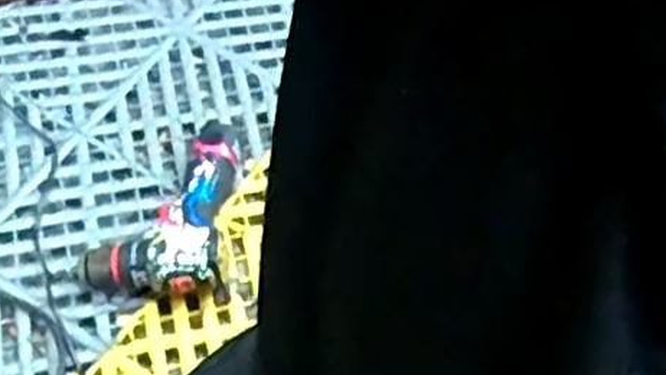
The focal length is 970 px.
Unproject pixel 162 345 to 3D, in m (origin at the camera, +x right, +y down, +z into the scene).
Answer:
(-0.179, 0.165, 1.017)

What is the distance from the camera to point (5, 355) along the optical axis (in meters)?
1.00

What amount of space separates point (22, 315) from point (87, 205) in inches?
5.76

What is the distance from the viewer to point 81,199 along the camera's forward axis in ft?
3.62

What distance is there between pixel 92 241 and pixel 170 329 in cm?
14.2

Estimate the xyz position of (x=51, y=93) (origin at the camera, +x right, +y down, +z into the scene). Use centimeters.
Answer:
(-34.2, -11.4, 116.9)

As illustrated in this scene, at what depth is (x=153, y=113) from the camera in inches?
46.21

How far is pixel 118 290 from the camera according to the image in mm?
1050

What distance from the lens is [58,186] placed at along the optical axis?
3.641 feet

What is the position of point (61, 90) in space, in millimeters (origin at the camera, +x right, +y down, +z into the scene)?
(-329, -118, 1166)

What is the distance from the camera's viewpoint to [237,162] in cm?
111.2

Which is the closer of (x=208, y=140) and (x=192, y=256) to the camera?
(x=192, y=256)

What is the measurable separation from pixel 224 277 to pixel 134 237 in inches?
4.24

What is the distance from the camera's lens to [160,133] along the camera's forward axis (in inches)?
45.82

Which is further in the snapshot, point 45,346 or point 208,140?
point 208,140

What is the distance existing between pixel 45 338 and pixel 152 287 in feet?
0.41

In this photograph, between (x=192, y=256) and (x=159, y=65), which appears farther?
(x=159, y=65)

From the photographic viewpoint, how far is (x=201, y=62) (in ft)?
4.01

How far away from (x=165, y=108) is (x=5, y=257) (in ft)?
0.86

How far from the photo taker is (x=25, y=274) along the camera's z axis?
1.05 metres

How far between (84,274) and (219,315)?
6.10 inches
